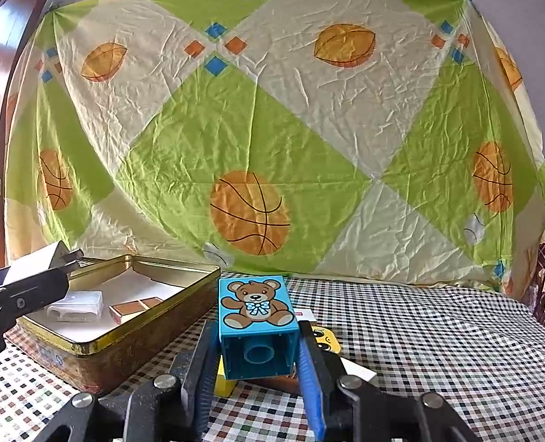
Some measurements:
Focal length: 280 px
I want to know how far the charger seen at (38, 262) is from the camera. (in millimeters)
It's roughly 127 millimeters from the lens.
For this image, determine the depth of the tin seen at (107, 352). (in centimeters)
Roughly 17.6 centimeters.
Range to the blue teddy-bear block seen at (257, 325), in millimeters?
Maybe 102 millimeters.
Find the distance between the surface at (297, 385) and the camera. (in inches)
It's roughly 7.9 inches from the lens.
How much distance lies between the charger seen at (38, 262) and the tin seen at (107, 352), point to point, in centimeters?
They're about 9.6 centimeters apart.
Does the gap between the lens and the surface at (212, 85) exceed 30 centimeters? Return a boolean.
True
